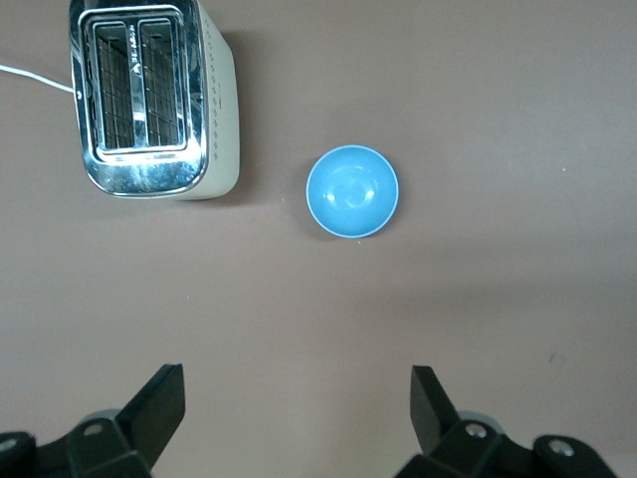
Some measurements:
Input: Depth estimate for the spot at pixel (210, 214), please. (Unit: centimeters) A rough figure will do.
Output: Maybe 63 cm.
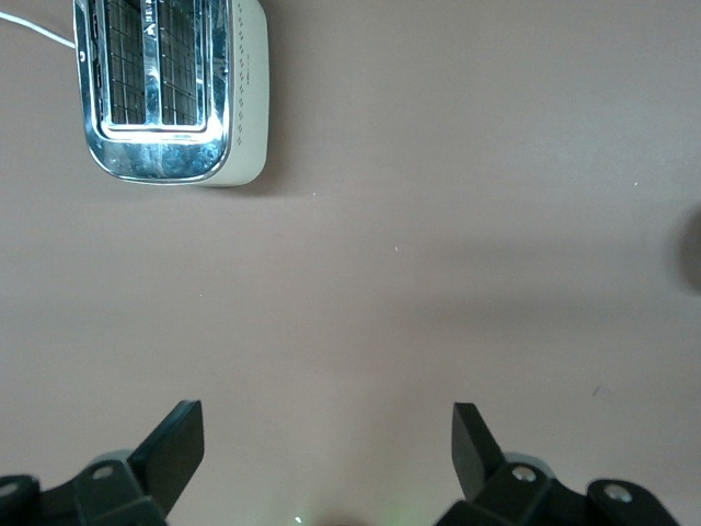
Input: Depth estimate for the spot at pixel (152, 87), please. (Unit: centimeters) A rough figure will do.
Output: Maybe 42 cm.
